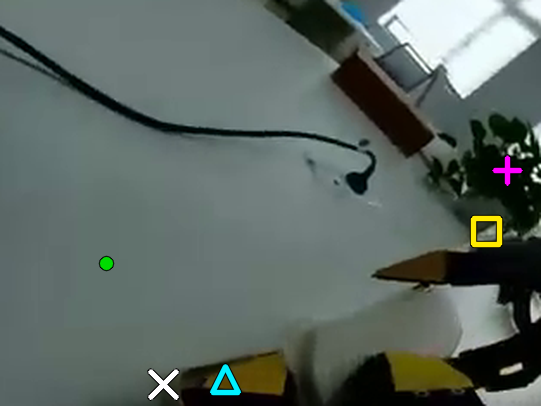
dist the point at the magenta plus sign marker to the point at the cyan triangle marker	0.96 m.
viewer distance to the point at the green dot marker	0.20 m.
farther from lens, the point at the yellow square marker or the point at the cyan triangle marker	The point at the yellow square marker.
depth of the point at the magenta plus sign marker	0.80 m.
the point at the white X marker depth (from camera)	0.17 m.
